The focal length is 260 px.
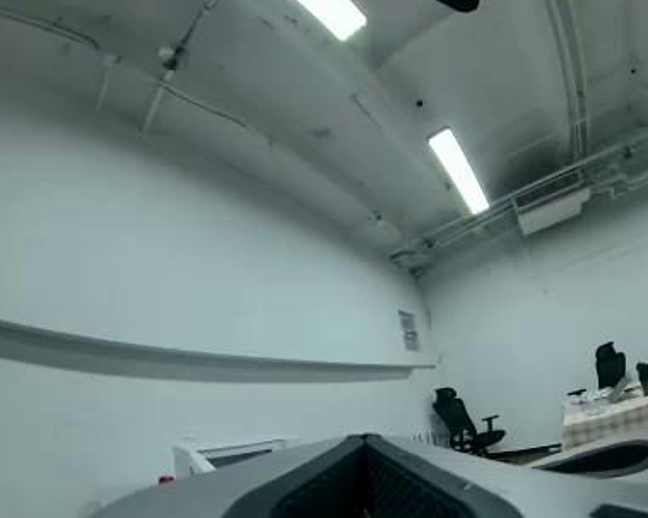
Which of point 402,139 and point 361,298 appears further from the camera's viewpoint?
point 361,298

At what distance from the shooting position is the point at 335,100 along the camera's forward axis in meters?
1.935

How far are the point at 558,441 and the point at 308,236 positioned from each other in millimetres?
3680

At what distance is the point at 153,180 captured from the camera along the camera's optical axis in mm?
1564

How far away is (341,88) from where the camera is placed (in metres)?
1.858

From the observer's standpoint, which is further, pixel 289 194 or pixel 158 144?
pixel 289 194

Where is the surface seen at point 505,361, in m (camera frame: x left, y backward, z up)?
(-2.265, -2.572, -1.216)

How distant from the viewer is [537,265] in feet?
8.764

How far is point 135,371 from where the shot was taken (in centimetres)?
112.7

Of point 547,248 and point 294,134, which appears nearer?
point 294,134

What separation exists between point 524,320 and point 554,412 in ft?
3.991

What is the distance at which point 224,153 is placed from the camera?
2.015 m

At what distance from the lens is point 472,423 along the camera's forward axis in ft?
7.604

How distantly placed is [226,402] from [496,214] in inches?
132.27

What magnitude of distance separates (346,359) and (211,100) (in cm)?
216.2

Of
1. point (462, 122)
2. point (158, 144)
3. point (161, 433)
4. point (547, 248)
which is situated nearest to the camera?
point (161, 433)

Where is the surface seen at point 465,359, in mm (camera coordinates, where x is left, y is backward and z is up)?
(-1888, -2927, -1301)

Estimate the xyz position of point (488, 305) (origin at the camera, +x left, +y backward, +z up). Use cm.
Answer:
(-217.0, -297.1, -54.9)

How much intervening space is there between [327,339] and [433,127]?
2.105 m

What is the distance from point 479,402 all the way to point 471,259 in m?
1.999

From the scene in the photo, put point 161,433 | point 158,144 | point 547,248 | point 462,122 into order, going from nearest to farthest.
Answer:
point 161,433 → point 158,144 → point 462,122 → point 547,248

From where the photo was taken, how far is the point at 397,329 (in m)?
2.804

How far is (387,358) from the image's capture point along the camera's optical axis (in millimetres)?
2425
